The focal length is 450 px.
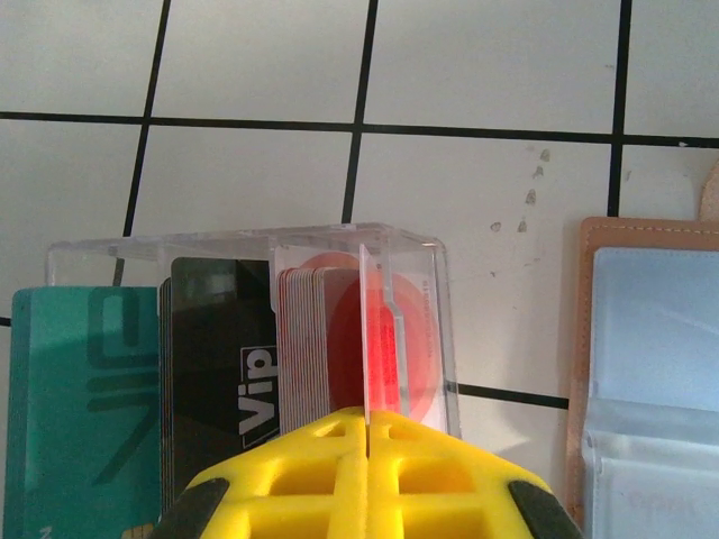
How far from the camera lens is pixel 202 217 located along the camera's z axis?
0.633 feet

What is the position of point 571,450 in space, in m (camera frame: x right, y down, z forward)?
(0.075, 0.063, 0.156)

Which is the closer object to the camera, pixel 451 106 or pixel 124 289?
pixel 124 289

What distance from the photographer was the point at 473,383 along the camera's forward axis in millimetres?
166

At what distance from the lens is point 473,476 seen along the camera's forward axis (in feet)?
0.215

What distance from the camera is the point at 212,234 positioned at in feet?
0.625

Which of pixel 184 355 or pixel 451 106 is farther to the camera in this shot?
pixel 451 106

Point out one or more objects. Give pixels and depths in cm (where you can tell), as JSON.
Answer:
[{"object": "clear case", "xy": [247, 241]}, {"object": "black card", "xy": [219, 376], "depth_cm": 13.2}]

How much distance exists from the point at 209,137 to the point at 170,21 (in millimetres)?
63

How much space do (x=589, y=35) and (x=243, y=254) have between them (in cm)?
15.7

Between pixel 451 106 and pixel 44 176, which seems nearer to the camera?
pixel 451 106

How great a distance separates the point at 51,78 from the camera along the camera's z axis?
21.6 centimetres

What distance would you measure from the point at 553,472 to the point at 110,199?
8.50 inches

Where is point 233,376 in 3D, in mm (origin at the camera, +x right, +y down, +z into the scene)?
(-38, 32, 134)

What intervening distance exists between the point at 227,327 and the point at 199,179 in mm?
89

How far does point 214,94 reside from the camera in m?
0.199

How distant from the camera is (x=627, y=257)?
156mm

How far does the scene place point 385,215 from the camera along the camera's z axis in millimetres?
179
